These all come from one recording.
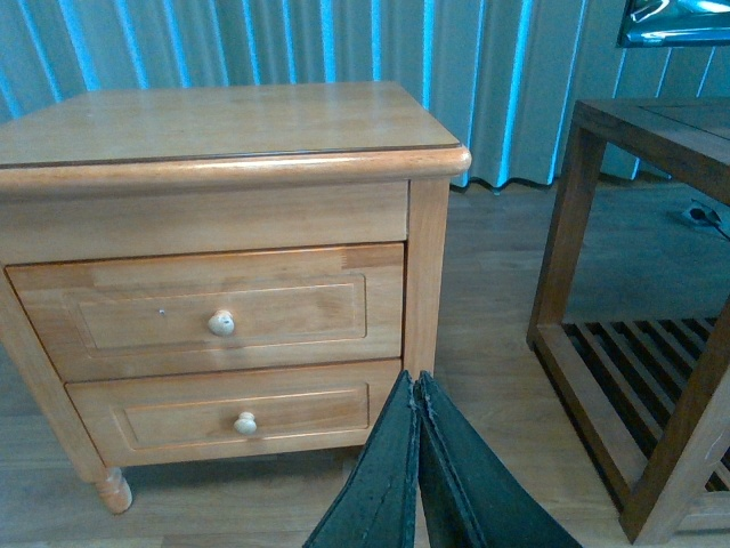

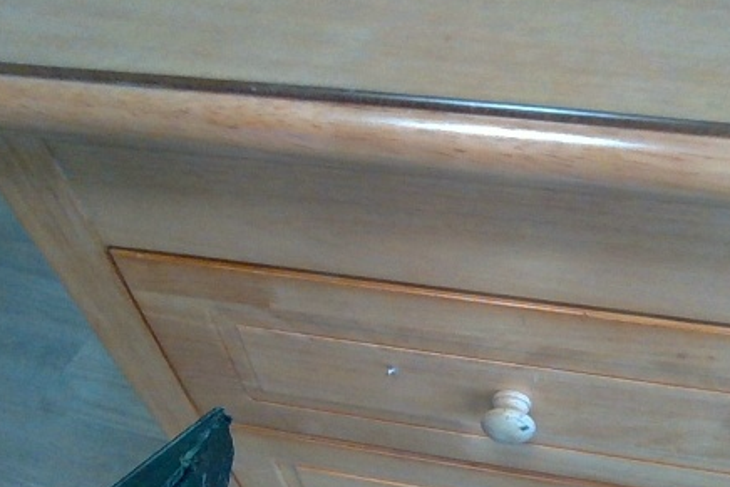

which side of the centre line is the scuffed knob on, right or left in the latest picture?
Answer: Right
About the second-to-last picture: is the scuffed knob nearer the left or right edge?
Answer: Left
